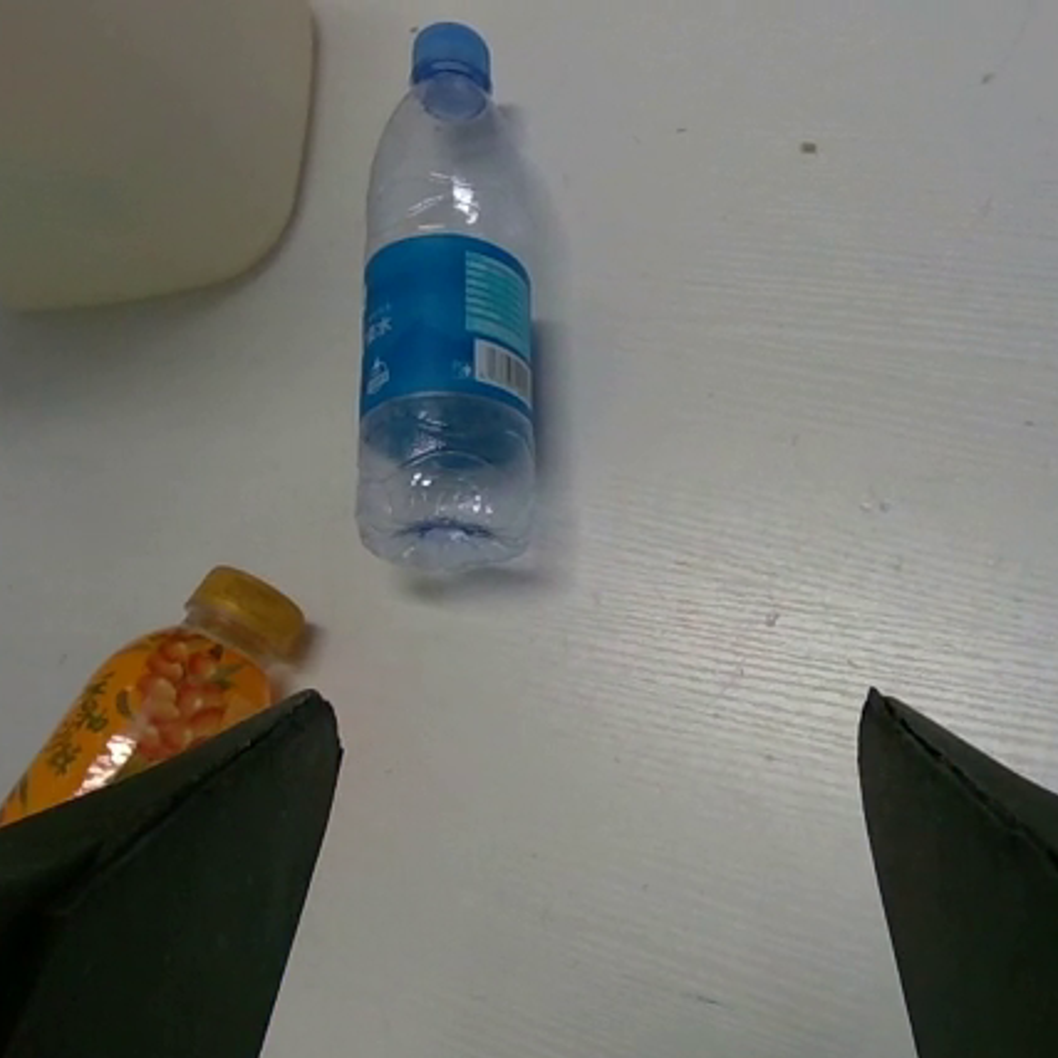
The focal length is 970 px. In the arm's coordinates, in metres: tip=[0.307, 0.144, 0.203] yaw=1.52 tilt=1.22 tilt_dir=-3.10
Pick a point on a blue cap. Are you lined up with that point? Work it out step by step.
Blue cap: at (447, 48)
Going straight down, the gripper lands at: (753, 833)
Offset right in the picture ≈ -0.108 m
Offset up in the picture ≈ 0.308 m
Picture right, in the arm's axes = (cos(yaw), sin(yaw)) = (cos(1.52), sin(1.52)) = (0.051, 0.999)
Picture up, in the arm's axes = (-sin(yaw), cos(yaw)) = (-0.999, 0.051)
Move = offset right × picture right + offset up × picture up = -0.108 × (0.051, 0.999) + 0.308 × (-0.999, 0.051) = (-0.313, -0.092) m
Goal = tip + move = (0.307, 0.144) + (-0.313, -0.092) = (-0.006, 0.052) m
Distance to move = √((-0.313)² + (-0.092)²) = 0.326 m
Lined up (within 0.02 m)? 0.326 ≥ 0.02, so no
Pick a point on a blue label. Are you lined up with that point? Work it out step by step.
Blue label: at (447, 323)
Going straight down, the gripper lands at: (753, 833)
Offset right in the picture ≈ -0.094 m
Offset up in the picture ≈ 0.168 m
Picture right, in the arm's axes = (cos(yaw), sin(yaw)) = (cos(1.52), sin(1.52)) = (0.051, 0.999)
Picture up, in the arm's axes = (-sin(yaw), cos(yaw)) = (-0.999, 0.051)
Move = offset right × picture right + offset up × picture up = -0.094 × (0.051, 0.999) + 0.168 × (-0.999, 0.051) = (-0.173, -0.085) m
Goal = tip + move = (0.307, 0.144) + (-0.173, -0.085) = (0.134, 0.059) m
Distance to move = √((-0.173)² + (-0.085)²) = 0.193 m
Lined up (within 0.02 m)? 0.193 ≥ 0.02, so no
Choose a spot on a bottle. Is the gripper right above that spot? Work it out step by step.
Bottle: at (447, 496)
Going straight down, the gripper lands at: (753, 833)
Offset right in the picture ≈ -0.094 m
Offset up in the picture ≈ 0.107 m
Picture right, in the arm's axes = (cos(yaw), sin(yaw)) = (cos(1.52), sin(1.52)) = (0.051, 0.999)
Picture up, in the arm's axes = (-sin(yaw), cos(yaw)) = (-0.999, 0.051)
Move = offset right × picture right + offset up × picture up = -0.094 × (0.051, 0.999) + 0.107 × (-0.999, 0.051) = (-0.112, -0.088) m
Goal = tip + move = (0.307, 0.144) + (-0.112, -0.088) = (0.195, 0.056) m
Distance to move = √((-0.112)² + (-0.088)²) = 0.142 m
Lined up (within 0.02 m)? 0.142 ≥ 0.02, so no
